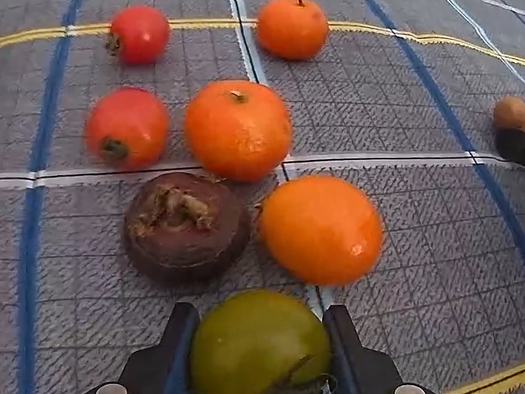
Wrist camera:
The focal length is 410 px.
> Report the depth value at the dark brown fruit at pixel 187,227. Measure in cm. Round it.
Roughly 12 cm
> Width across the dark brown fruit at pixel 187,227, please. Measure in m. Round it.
Roughly 0.04 m
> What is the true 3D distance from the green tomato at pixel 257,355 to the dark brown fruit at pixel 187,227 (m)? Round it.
Roughly 0.05 m
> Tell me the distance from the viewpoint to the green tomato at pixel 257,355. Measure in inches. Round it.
Roughly 4 in
